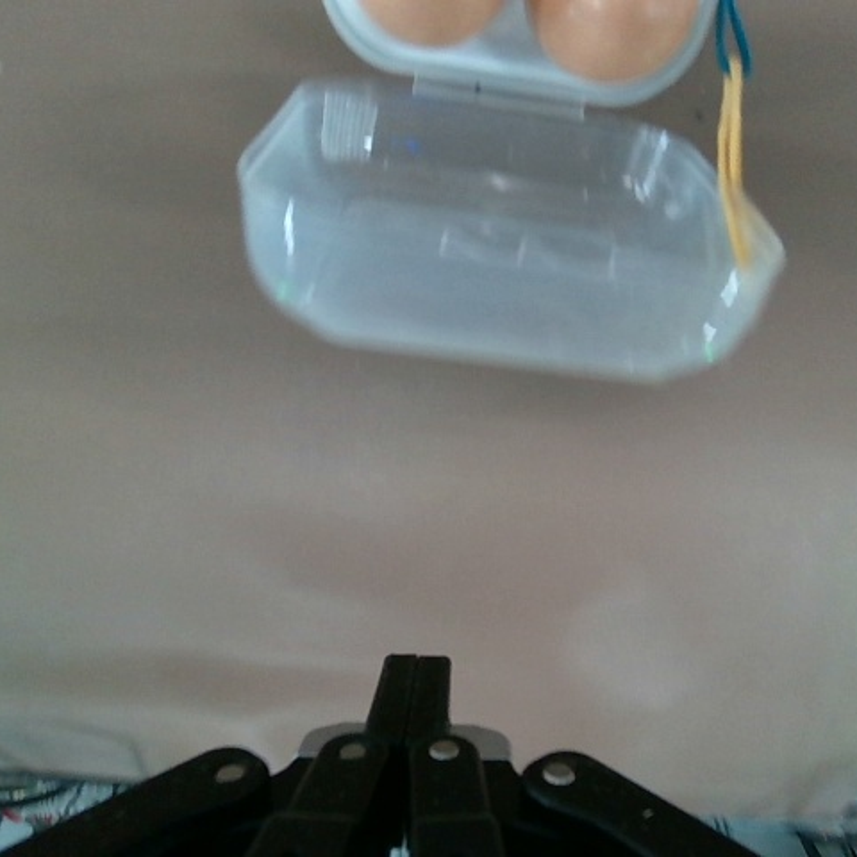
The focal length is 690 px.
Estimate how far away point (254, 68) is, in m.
0.218
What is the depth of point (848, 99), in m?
0.222
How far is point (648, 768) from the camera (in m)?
0.598
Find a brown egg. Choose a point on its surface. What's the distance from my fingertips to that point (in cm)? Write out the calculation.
Where the fingertips would meet: at (417, 697), depth ≈ 16.4 cm
Brown egg: at (604, 40), depth ≈ 16.5 cm
Ahead = object depth - fingertip depth = 16.5 - 16.4 = 0.1 cm
Right of the fingertips ≈ 4.5 cm
Down from the fingertips ≈ -15.8 cm
Total distance = sqrt(ahead^2 + right^2 + down^2) = sqrt(0.1^2 + 4.5^2 + (-15.8)^2) = 16.4 cm
